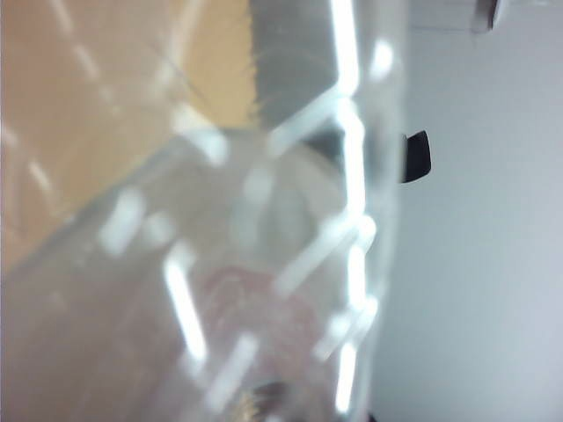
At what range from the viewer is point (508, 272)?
5.294 ft

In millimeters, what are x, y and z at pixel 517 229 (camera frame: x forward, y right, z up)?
(1591, 914, -76)

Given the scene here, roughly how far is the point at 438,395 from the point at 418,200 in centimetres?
84.4

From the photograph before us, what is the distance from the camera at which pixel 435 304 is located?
5.566 ft

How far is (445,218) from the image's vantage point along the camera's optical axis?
1.651 meters

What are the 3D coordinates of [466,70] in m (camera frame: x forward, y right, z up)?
(1.597, 0.715, 0.552)

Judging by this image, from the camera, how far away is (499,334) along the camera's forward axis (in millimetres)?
1641

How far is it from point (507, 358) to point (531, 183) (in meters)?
0.715

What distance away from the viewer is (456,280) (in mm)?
1665

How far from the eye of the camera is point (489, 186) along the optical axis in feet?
5.258

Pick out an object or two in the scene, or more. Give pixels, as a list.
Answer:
- blurred clear bottle (220,264)

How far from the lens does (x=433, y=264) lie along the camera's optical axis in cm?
168.1

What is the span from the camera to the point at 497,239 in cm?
161.3

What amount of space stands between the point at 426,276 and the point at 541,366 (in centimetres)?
56.2

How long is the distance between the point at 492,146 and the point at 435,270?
0.548 metres
